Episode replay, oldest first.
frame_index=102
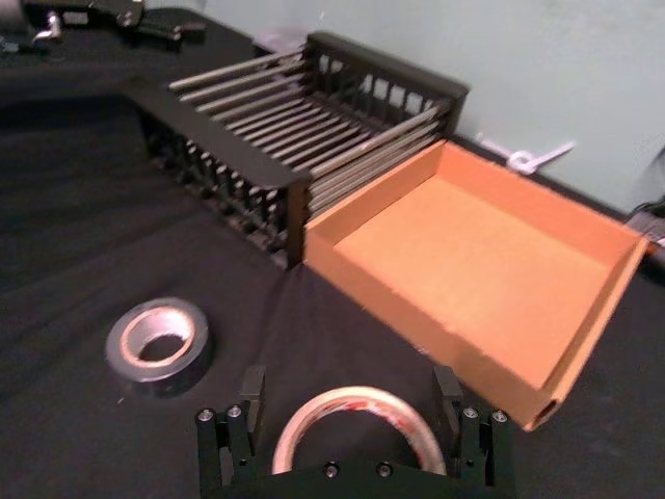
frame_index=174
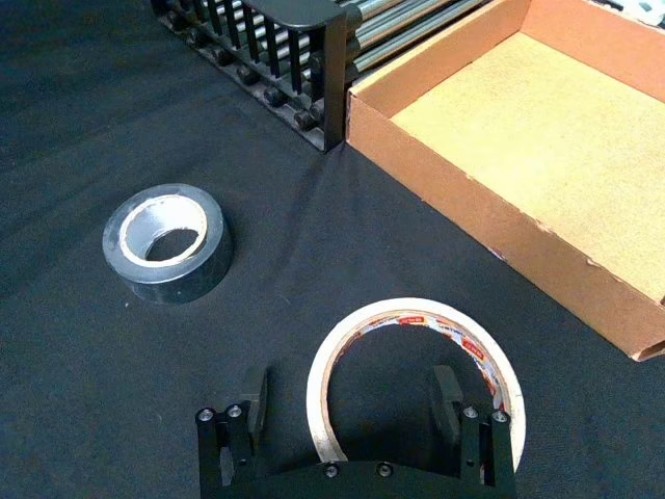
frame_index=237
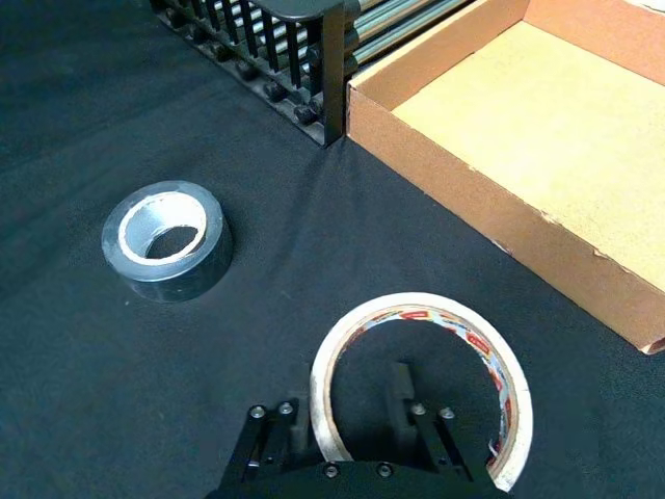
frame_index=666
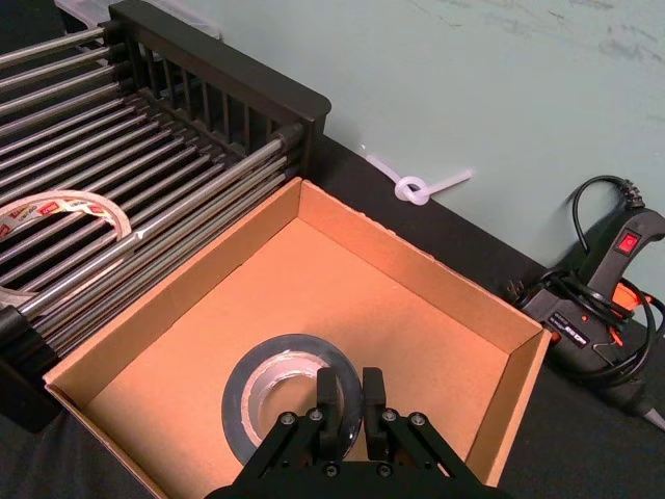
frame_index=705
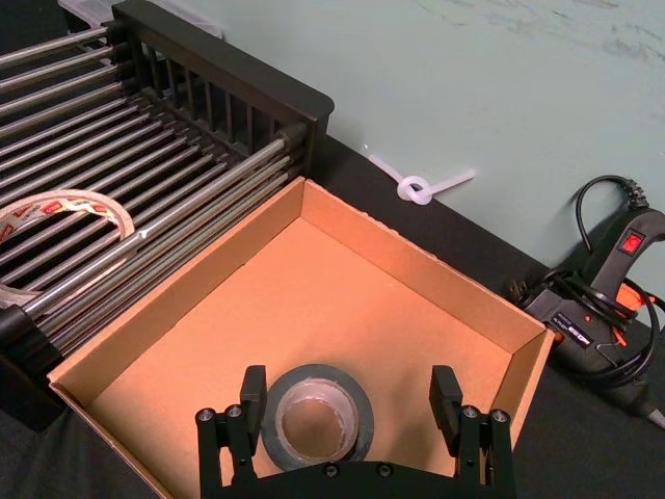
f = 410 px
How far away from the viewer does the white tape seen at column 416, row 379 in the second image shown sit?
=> 18.5 centimetres.
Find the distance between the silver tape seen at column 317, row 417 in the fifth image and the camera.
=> Approximately 23.8 centimetres.
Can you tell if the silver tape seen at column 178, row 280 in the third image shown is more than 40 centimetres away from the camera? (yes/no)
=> No
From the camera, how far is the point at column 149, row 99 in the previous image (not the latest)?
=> The depth is 37.4 centimetres.
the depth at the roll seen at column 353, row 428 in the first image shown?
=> Looks like 24.1 centimetres.
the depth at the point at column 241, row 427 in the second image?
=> 14.8 centimetres from the camera.
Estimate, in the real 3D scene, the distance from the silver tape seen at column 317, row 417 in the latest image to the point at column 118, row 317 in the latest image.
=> Approximately 12.3 centimetres.
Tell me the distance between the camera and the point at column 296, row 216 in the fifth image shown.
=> 32.7 centimetres from the camera.
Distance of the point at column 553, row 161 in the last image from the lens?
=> 28.2 centimetres or so.
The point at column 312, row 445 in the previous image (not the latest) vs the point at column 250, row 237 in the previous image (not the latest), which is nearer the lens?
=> The point at column 312, row 445 in the previous image (not the latest), I think.
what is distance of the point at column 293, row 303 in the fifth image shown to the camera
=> It's 28.3 centimetres away.
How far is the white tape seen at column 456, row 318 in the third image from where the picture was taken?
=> Somewhere near 18.9 centimetres.
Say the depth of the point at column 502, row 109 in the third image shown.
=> About 27.2 centimetres from the camera.
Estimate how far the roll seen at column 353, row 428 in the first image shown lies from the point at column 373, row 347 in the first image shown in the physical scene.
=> Straight line: 5.8 centimetres.
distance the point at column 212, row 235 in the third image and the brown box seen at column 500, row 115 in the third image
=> About 20.2 centimetres, straight-line.
